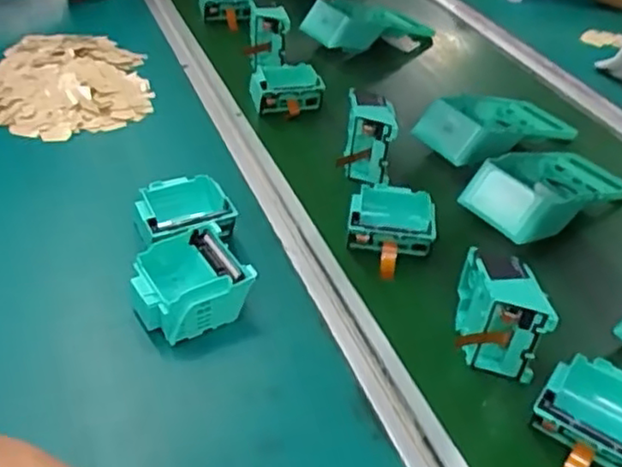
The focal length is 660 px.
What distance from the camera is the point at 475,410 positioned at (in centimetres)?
47.3

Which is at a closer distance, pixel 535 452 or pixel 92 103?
pixel 535 452

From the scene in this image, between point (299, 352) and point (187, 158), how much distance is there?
0.969ft

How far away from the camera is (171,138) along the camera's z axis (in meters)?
0.72

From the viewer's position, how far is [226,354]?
48.2 centimetres

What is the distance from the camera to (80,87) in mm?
734

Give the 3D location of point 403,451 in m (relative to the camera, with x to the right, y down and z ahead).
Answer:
(0.060, 0.141, 0.426)

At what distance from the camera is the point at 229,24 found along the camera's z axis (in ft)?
3.21

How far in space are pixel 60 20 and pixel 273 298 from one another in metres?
0.75

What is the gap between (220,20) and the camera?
3.199 feet

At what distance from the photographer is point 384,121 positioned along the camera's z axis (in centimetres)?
62.0

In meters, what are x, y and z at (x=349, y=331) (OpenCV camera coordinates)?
(0.029, 0.074, 0.495)

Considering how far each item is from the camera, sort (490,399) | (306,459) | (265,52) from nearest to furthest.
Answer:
(306,459) < (490,399) < (265,52)

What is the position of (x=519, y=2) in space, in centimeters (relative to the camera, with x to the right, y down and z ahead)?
(35.7, -39.5, 113.3)

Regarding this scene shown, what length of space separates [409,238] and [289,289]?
11.1 centimetres

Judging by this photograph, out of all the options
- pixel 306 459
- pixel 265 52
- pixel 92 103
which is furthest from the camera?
pixel 265 52

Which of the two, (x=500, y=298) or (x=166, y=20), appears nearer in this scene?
(x=500, y=298)

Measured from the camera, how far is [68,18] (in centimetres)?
104.7

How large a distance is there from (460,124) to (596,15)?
581 millimetres

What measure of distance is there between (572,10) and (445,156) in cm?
59.9

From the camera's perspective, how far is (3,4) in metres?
1.01

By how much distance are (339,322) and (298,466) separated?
0.12m

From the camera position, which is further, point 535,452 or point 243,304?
point 243,304
